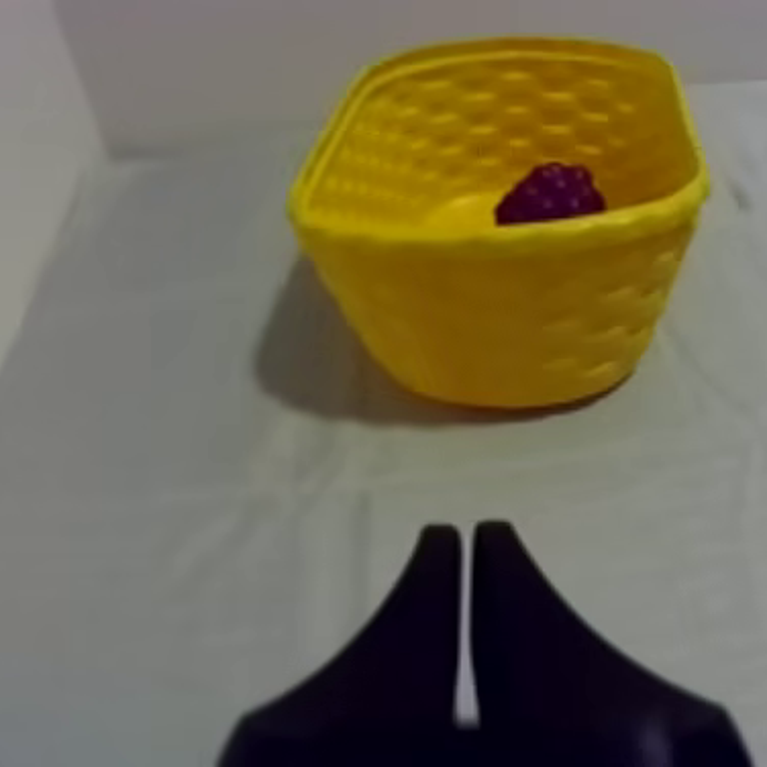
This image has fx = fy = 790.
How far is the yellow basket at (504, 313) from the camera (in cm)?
34.2
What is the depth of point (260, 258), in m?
0.532
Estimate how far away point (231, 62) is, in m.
0.638
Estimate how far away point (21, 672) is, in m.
0.317
